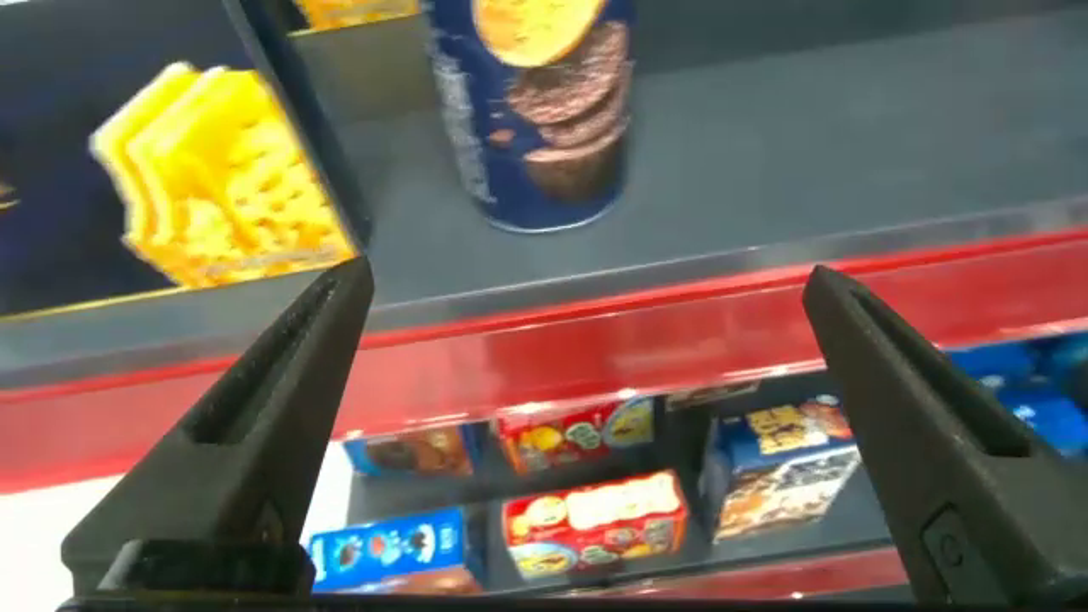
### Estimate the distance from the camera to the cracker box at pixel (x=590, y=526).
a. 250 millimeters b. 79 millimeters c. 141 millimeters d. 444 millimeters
d

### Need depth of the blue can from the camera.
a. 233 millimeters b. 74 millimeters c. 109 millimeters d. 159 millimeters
d

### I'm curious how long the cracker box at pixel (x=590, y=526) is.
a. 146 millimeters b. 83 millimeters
a

